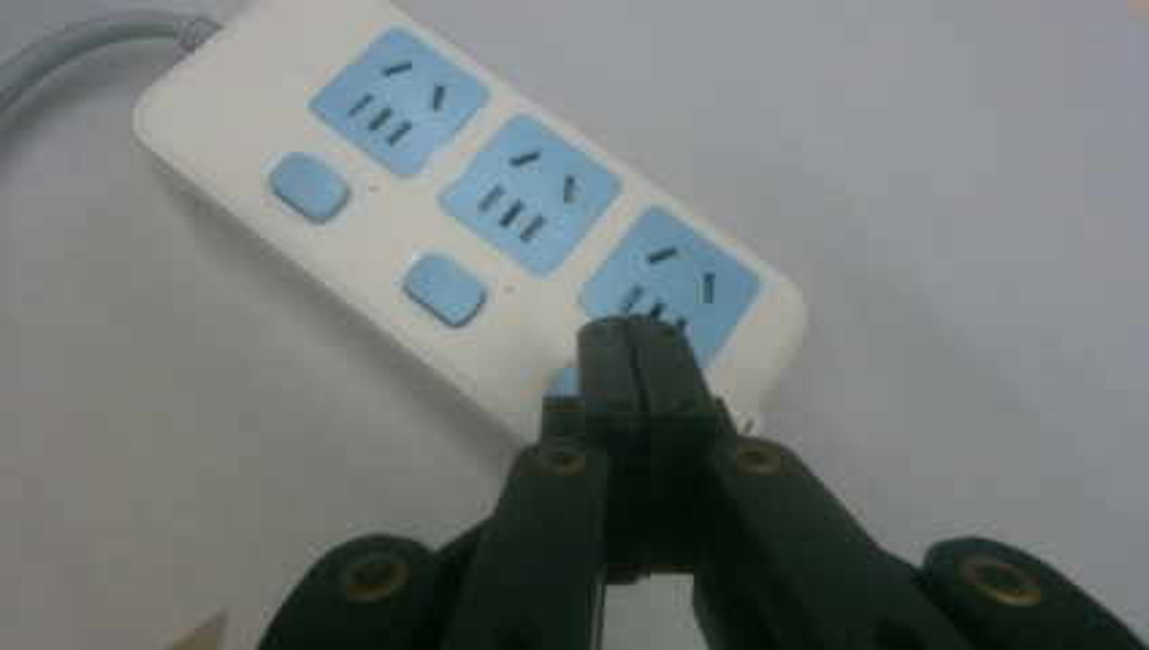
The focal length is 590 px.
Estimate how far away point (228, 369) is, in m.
0.156
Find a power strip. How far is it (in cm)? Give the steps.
Pixel: (483, 234)
Edge pixels: (391, 336), (550, 113)
Size in pixels = √((550 − 391)² + (336 − 113)²) = 274 px
Physical size ≈ 7.0 cm
Depth = focal length × physical size / size in pixels = 590 × 7.0 / 274 = 15.1 cm
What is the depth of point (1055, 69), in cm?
20.9
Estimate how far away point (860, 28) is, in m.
0.206
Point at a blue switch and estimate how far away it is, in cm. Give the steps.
Pixel: (440, 285)
Edge pixels: (415, 266), (478, 313)
Size in pixels = √((478 − 415)² + (313 − 266)²) = 79 px
Physical size ≈ 1.8 cm
Depth = focal length × physical size / size in pixels = 590 × 1.8 / 79 = 13.4 cm
